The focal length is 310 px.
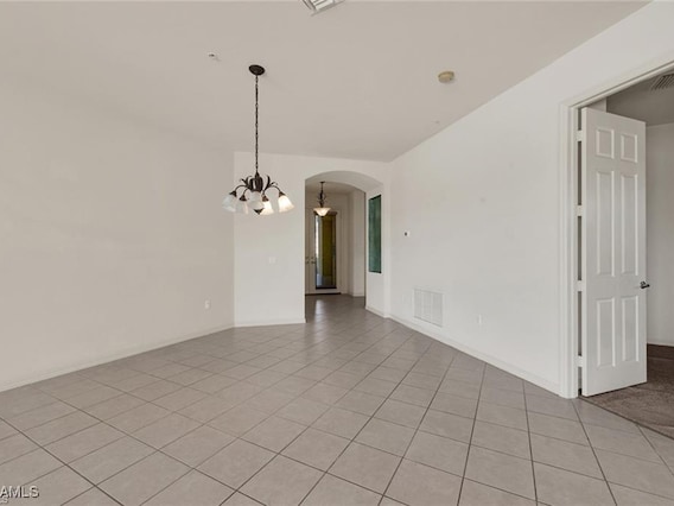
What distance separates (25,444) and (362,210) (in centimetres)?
785

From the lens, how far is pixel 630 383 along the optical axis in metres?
2.89

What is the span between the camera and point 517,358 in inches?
126

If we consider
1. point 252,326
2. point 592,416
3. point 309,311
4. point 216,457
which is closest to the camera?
point 216,457

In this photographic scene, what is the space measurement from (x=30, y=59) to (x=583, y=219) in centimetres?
497

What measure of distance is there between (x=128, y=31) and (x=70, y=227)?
7.29ft

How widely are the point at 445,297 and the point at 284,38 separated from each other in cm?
353

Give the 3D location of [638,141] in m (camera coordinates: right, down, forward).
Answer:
(2.82, -1.04, 2.94)

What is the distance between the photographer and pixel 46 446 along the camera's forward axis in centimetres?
209

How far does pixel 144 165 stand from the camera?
4.13m

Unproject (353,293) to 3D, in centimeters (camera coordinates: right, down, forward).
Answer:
(46, 120, 921)

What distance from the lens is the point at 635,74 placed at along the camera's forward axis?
2.25 metres

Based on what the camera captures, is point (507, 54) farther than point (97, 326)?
No

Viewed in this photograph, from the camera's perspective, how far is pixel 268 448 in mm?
2047

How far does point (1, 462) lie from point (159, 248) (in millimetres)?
2766

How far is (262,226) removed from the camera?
5447 millimetres

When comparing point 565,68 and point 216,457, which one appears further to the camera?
point 565,68

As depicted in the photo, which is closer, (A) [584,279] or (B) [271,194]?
(A) [584,279]

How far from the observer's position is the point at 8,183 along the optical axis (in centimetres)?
296

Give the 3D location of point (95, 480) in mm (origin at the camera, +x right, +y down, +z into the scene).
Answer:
(-1373, 1290, 1767)

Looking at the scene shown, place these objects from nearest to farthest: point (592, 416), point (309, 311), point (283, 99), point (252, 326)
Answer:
point (592, 416) → point (283, 99) → point (252, 326) → point (309, 311)

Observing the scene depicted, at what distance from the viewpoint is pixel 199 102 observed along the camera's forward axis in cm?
352

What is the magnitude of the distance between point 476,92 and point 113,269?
463cm
